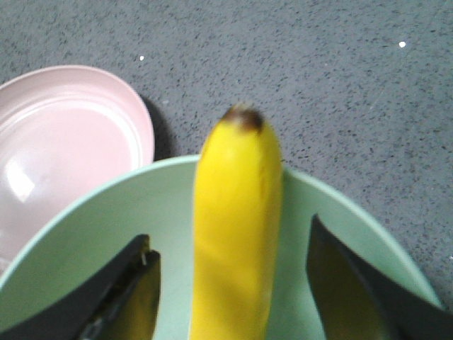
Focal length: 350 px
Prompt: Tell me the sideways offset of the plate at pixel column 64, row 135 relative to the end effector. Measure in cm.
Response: Something like 14.6 cm left.

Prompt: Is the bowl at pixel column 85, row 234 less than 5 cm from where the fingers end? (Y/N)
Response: N

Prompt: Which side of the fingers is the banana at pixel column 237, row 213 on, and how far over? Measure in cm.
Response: Approximately 0.2 cm right.

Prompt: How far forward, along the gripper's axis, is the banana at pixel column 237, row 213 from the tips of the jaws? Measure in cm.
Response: Estimated 2.5 cm.

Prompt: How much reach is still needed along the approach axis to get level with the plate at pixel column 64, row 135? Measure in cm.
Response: Close to 20.1 cm.

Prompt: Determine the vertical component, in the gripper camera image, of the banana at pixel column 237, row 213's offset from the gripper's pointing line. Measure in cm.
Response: Approximately 0.3 cm up.

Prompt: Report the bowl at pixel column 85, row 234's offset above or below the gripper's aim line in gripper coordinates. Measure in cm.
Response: It's 3.1 cm down.

